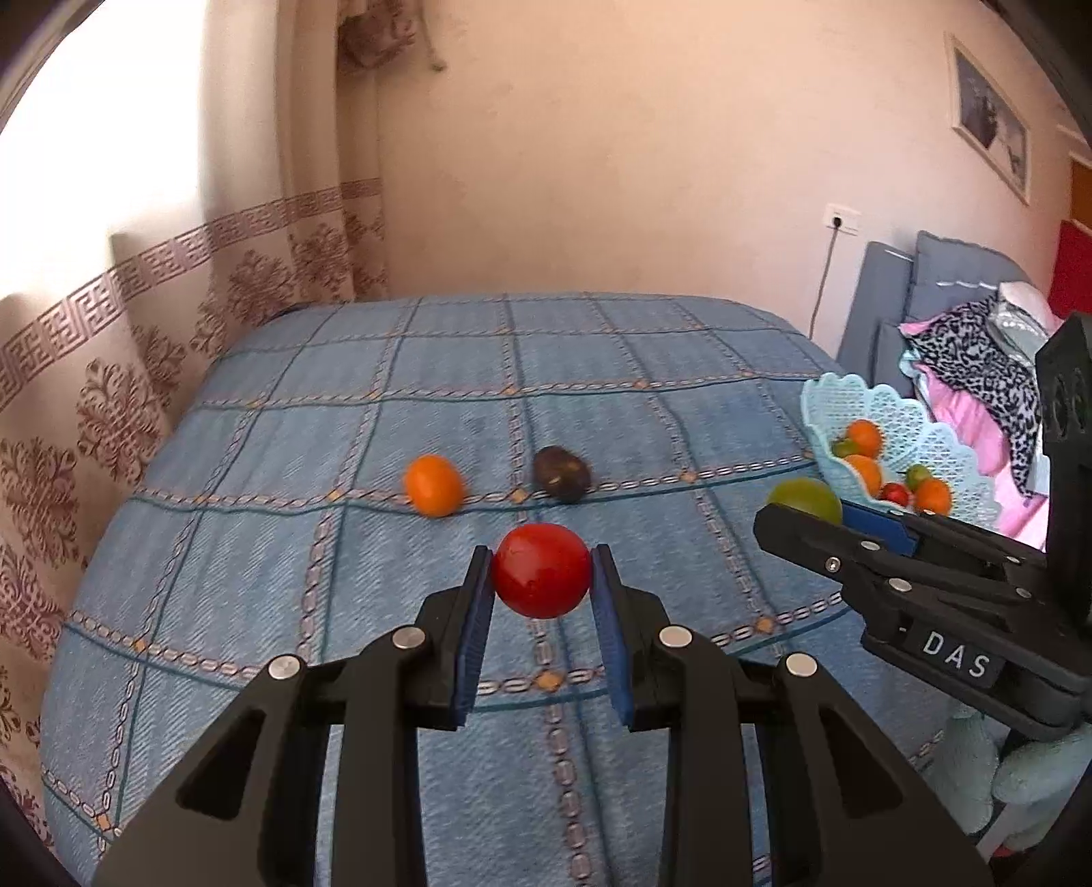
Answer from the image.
**Does a 20 mm opening suffice to grasp the orange @ column 434, row 484 across its width? Write 1 for yes and 0 for no.**
0

**Is it the pale blue lacy basket or the orange @ column 434, row 484 that's farther from the camera?**
pale blue lacy basket

**What depth does the camera see the small red tomato @ column 540, row 565 at, in millimeters? Leave out the unit.**
109

